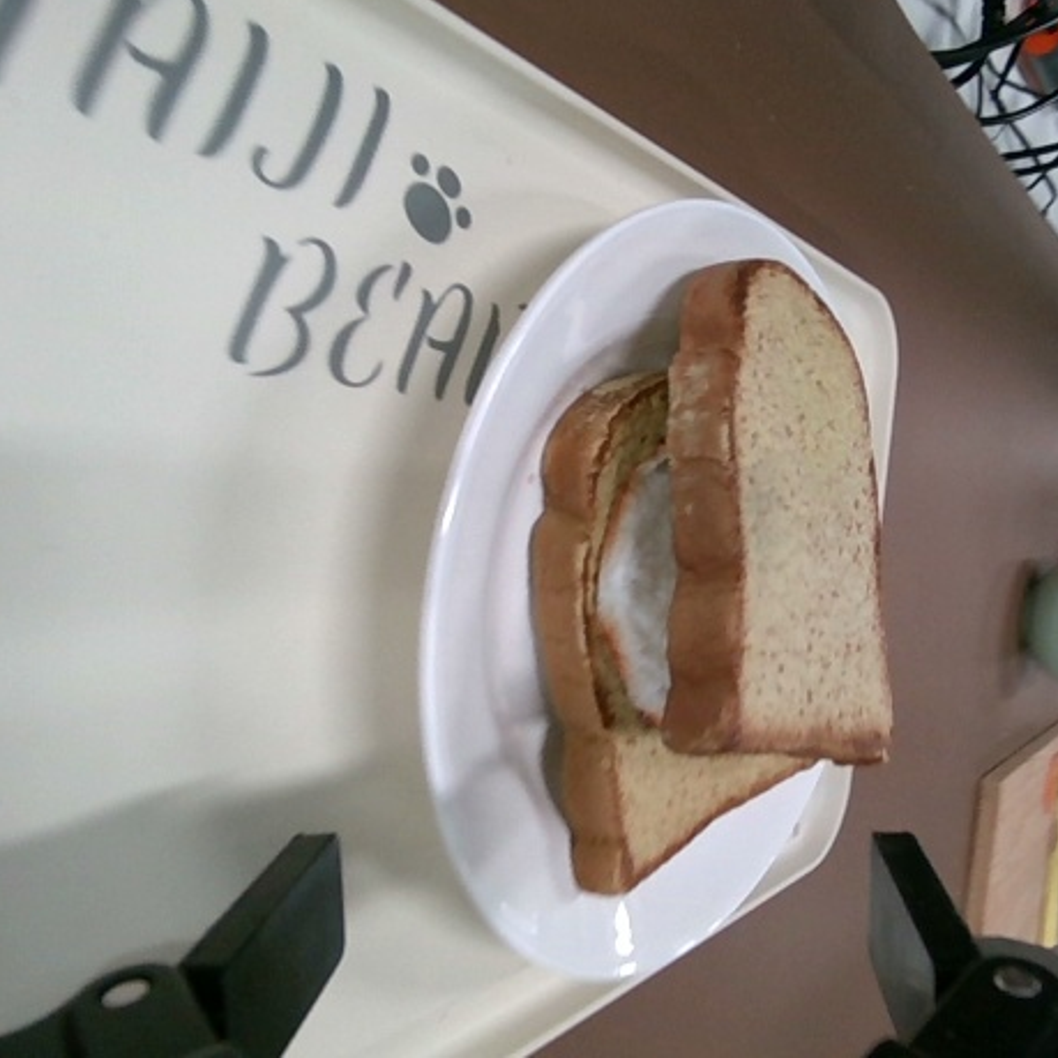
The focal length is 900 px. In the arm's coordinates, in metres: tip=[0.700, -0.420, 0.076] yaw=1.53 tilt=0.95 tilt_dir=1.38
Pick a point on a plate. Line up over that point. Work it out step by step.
Plate: at (485, 736)
Where the gripper would land: (444, 783)
Gap right in the picture ≈ 0.022 m
Gap up in the picture ≈ 0.000 m
Picture right, in the arm's axes = (cos(yaw), sin(yaw)) = (cos(1.53), sin(1.53)) = (0.041, 0.999)
Picture up, in the arm's axes = (-sin(yaw), cos(yaw)) = (-0.999, 0.041)
Move = gap right × picture right + gap up × picture up = 0.022 × (0.041, 0.999) + 0.000 × (-0.999, 0.041) = (0.001, 0.022) m
New position = tip + move = (0.700, -0.420) + (0.001, 0.022) = (0.701, -0.398) m
Length of the move = √(0.001² + 0.022²) = 0.022 m
Lined up already (within 0.02 m)? 0.022 ≥ 0.02, so no
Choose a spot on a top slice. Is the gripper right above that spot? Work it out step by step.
Top slice: at (796, 529)
Where the gripper would land: (444, 783)
Gap right in the picture ≈ 0.106 m
Gap up in the picture ≈ 0.038 m
Picture right, in the arm's axes = (cos(yaw), sin(yaw)) = (cos(1.53), sin(1.53)) = (0.041, 0.999)
Picture up, in the arm's axes = (-sin(yaw), cos(yaw)) = (-0.999, 0.041)
Move = gap right × picture right + gap up × picture up = 0.106 × (0.041, 0.999) + 0.038 × (-0.999, 0.041) = (-0.034, 0.107) m
New position = tip + move = (0.700, -0.420) + (-0.034, 0.107) = (0.666, -0.313) m
Length of the move = √((-0.034)² + 0.107²) = 0.112 m
Lined up (within 0.02 m)? 0.112 ≥ 0.02, so no
